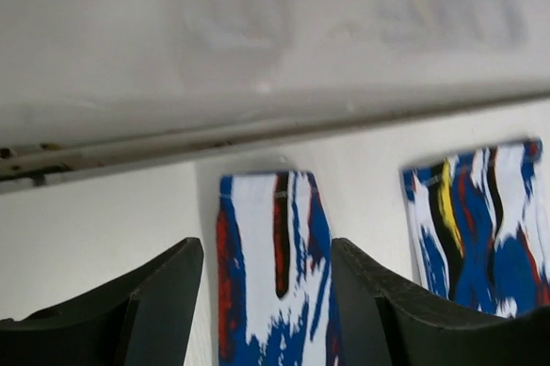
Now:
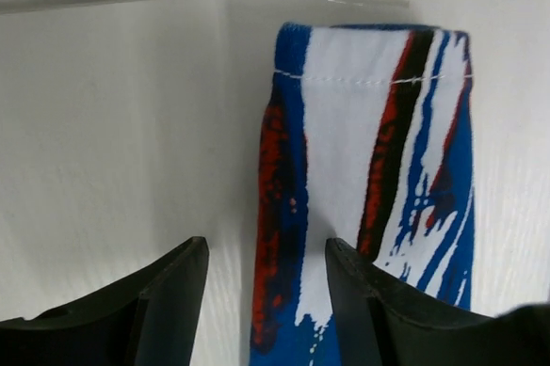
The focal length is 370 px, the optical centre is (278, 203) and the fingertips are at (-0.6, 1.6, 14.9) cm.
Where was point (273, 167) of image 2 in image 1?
[223, 242]
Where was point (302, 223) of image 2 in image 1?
[242, 273]
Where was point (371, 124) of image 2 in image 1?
[268, 215]
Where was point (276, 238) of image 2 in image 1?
[228, 283]
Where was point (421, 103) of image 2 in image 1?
[290, 203]
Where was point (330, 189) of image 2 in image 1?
[254, 252]
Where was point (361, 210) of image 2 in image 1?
[273, 262]
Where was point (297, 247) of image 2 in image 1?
[241, 288]
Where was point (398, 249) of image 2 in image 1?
[299, 284]
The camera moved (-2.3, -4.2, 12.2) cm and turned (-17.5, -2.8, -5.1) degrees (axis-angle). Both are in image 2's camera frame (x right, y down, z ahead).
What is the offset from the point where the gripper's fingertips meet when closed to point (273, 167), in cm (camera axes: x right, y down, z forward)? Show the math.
In image 1: (223, 242)
Lens distortion: small
With the camera's turn undone = (223, 242) rotated by (17.5, 2.8, 5.1) degrees = (243, 124)
Shift in y = 124 − 167 = -43 px
Pixels from centre = 124 − 203 = -79 px
Depth = (focal length × move down − pixels from centre × move ahead) / shift = (370 × (-4.2) − (-79) × 12.2) / (-43) = (-1554 − (-963.8)) / (-43) = -590.2 / (-43) = 13.7 cm
Right of the camera = (x − centre x) × depth / focal length = (273 − 278) × 13.7 / 370 = -0.2 cm
Down from the camera = (y − centre y) × depth / focal length = (167 − 203) × 13.7 / 370 = -1.3 cm
From the fingertips = (right, down, depth) − fingertips = (-0.2, -1.3, 13.7) − (-0.6, 1.6, 14.9) = (0.4, -2.9, -1.2) cm
Between the fingers? no
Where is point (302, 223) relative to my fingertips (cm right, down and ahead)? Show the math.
In image 1: (242, 273)
Lens distortion: small
With the camera's turn undone = (242, 273) rotated by (17.5, 2.8, 5.1) degrees = (260, 156)
Shift in y = 156 − 223 = -67 px
Pixels from centre = 156 − 203 = -47 px
Depth = (focal length × move down − pixels from centre × move ahead) / shift = (370 × (-4.2) − (-47) × 12.2) / (-67) = (-1554 − (-573.4)) / (-67) = -980.6 / (-67) = 14.6 cm
Right of the camera = (x − centre x) × depth / focal length = (302 − 278) × 14.6 / 370 = 0.9 cm
Down from the camera = (y − centre y) × depth / focal length = (223 − 203) × 14.6 / 370 = 0.8 cm
From the fingertips = (right, down, depth) − fingertips = (0.9, 0.8, 14.6) − (-0.6, 1.6, 14.9) = (1.5, -0.8, -0.3) cm
Between the fingers? yes
